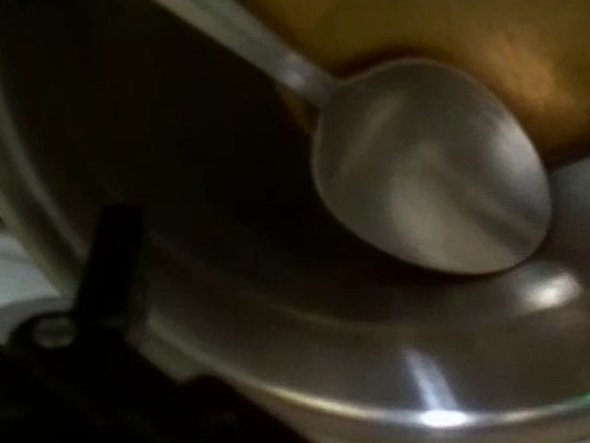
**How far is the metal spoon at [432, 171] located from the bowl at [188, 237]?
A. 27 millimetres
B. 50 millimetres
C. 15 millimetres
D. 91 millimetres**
B. 50 millimetres

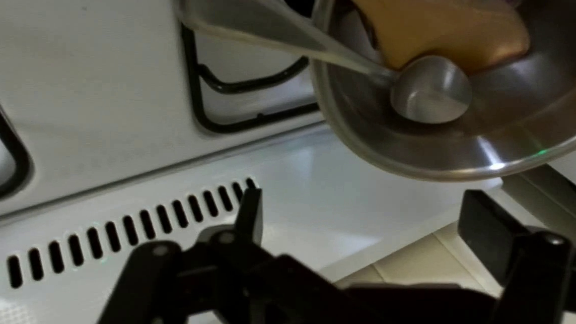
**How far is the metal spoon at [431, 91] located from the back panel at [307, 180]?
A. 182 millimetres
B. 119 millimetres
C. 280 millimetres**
B. 119 millimetres

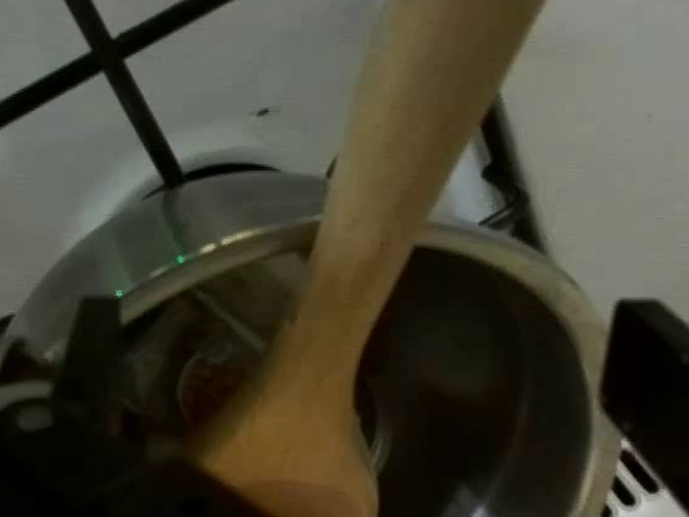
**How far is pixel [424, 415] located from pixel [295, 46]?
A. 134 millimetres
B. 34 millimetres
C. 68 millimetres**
A. 134 millimetres

